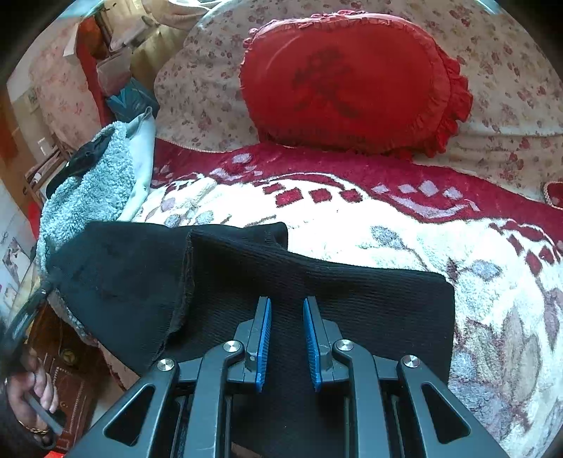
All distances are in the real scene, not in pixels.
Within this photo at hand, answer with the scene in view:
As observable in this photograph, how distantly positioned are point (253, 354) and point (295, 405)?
45 mm

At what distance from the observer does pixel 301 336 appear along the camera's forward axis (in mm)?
115

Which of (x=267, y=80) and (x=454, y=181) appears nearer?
(x=454, y=181)

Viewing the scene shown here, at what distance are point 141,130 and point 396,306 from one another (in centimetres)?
68.7

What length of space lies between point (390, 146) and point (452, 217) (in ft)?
0.64

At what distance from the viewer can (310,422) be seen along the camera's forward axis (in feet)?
0.26

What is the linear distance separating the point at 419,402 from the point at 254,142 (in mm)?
550

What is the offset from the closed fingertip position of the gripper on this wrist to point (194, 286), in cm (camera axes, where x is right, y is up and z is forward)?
(-6.1, 1.2, 0.8)

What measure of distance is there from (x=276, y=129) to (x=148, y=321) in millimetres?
365

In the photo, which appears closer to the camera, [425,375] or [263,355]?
[425,375]

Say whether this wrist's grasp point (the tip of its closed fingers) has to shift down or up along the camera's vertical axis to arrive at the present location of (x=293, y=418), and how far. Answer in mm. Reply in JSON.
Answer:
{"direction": "down", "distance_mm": 45}

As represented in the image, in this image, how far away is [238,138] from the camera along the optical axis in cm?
50.0

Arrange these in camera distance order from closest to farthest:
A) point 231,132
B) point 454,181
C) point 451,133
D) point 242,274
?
1. point 242,274
2. point 454,181
3. point 451,133
4. point 231,132

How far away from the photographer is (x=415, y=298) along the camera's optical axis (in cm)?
10.7

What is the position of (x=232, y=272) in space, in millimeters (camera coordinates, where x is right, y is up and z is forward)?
(-31, -14, 132)

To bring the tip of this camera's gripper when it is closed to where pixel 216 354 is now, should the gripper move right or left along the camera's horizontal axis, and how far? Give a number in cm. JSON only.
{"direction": "left", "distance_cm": 2.5}

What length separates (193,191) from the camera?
0.921ft

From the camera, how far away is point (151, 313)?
0.489ft

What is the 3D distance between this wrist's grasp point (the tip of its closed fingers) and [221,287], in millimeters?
43

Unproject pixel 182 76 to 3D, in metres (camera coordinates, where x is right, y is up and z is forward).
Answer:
(-0.349, 0.603, 0.515)

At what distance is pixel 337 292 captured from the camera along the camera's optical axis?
0.12m

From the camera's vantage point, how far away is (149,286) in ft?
0.54

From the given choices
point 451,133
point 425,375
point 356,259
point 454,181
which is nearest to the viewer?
point 425,375

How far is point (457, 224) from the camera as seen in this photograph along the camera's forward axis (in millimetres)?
147

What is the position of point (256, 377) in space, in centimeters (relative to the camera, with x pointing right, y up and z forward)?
(-0.9, -4.4, 6.6)

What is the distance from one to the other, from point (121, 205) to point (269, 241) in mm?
377

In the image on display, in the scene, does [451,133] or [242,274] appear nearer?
[242,274]
